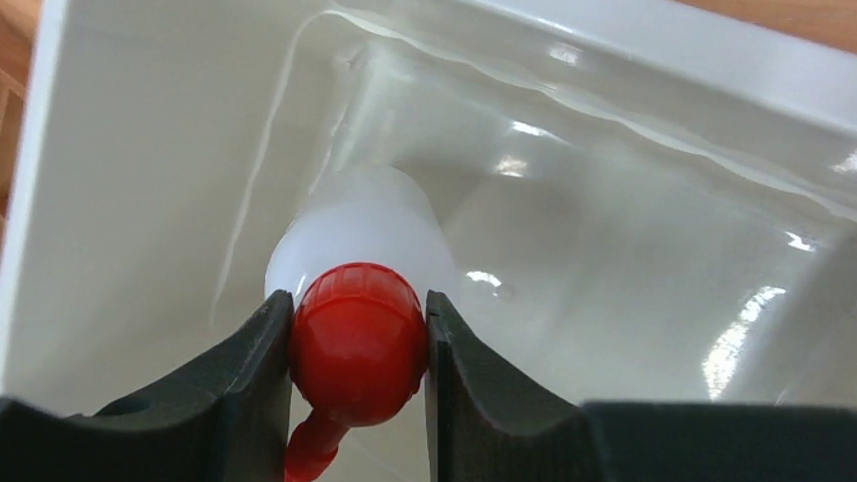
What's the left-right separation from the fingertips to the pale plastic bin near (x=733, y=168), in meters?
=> Right: 0.119 m
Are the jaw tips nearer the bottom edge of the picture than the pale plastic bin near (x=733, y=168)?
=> Yes
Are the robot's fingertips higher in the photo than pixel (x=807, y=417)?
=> Yes
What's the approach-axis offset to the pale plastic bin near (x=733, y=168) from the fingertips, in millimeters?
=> 49 mm
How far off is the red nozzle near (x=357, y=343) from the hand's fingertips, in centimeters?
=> 3.3 cm
